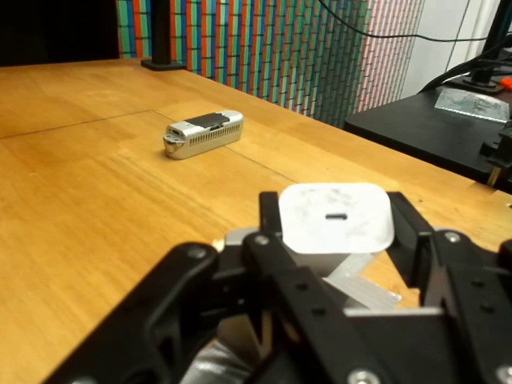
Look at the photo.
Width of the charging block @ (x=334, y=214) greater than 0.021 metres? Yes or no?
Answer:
Yes
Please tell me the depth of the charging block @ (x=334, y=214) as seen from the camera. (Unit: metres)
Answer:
0.146 metres
